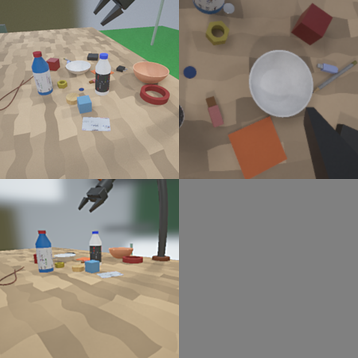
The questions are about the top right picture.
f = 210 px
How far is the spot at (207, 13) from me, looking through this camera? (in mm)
It's roughly 396 millimeters from the lens.
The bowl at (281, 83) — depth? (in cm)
Close to 42.3 centimeters.
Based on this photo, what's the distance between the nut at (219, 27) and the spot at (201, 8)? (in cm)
I get 4.8 centimeters.
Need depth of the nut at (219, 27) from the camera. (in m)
Somewhere near 0.393 meters.
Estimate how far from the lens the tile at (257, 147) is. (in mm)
I'd estimate 395 millimeters.
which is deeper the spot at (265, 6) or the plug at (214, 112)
The spot at (265, 6) is deeper.
